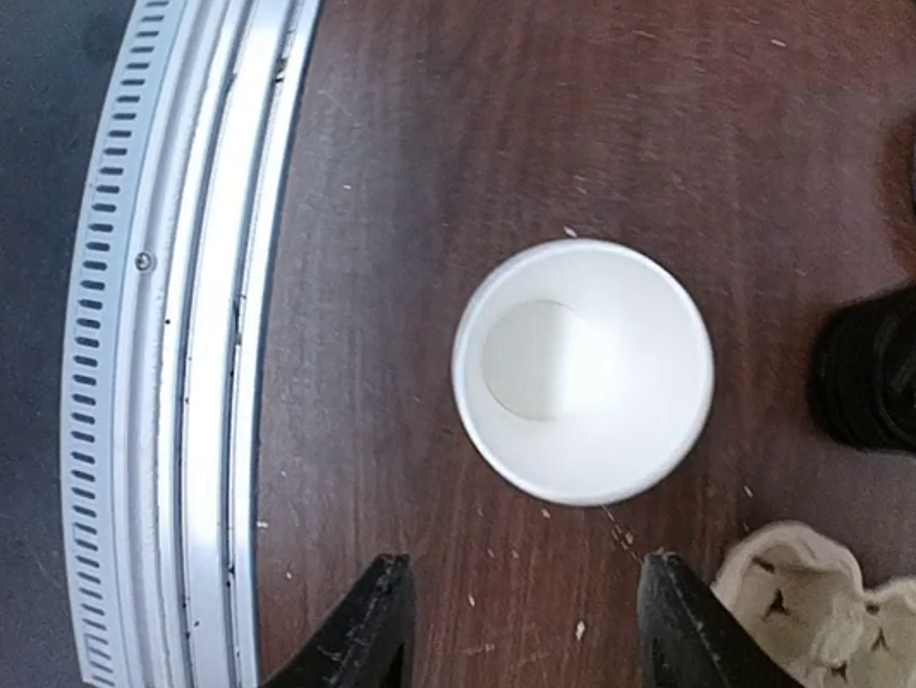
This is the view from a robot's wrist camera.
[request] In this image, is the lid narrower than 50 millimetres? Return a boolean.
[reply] False
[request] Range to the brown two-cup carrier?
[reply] About 259 millimetres.
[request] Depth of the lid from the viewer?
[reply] About 296 millimetres.
